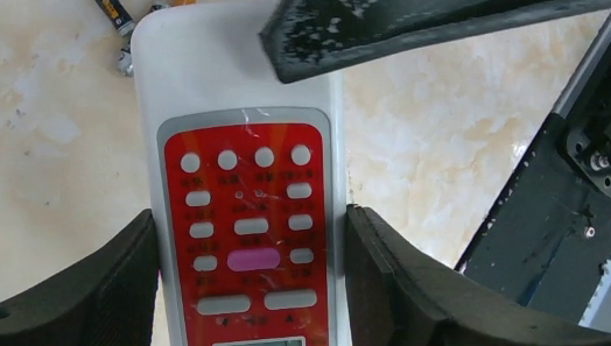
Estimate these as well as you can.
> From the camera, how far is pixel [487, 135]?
36.2 centimeters.
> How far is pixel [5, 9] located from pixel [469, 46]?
28.5 centimeters.
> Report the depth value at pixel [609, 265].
41.4 centimeters.
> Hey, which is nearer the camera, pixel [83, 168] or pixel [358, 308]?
Pixel [358, 308].
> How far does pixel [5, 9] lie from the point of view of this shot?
22.3 centimeters.
